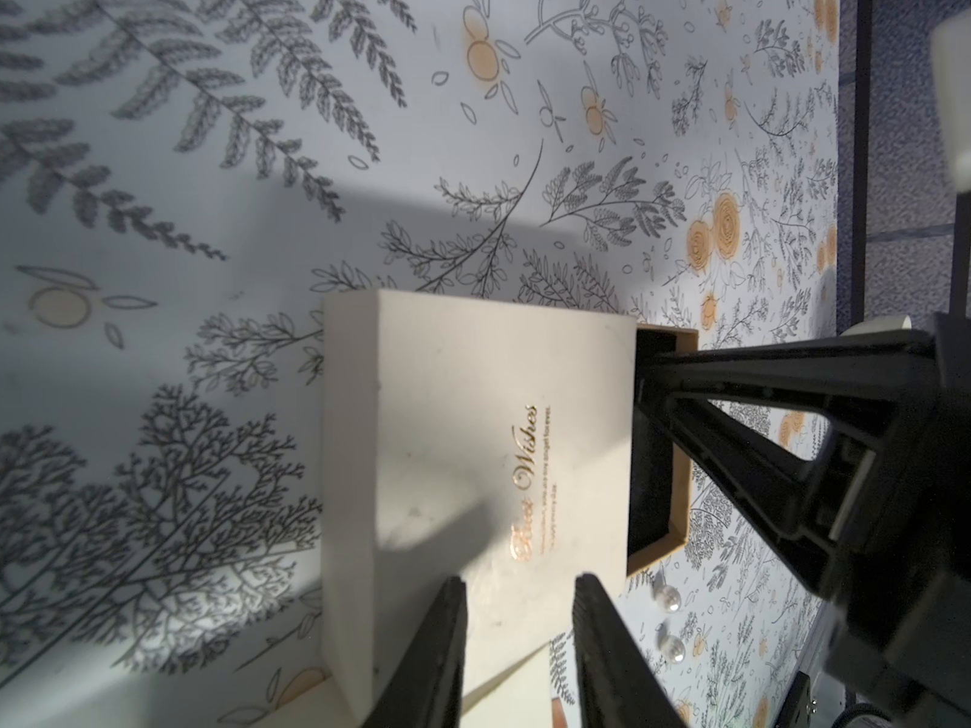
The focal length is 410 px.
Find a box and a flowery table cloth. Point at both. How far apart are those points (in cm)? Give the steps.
Box: pixel (478, 398), depth ≈ 9.8 cm
Flowery table cloth: pixel (190, 164), depth ≈ 8.8 cm
Difference in the image plane ≈ 7.8 cm
Depth difference = 9.8 - 8.8 = 1.0 cm
Distance = √(difference in the image plane² + depth difference²) = √(7.8² + 1.0²) = 7.9 cm
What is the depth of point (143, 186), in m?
0.08
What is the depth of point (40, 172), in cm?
7.4
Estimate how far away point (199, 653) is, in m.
0.09
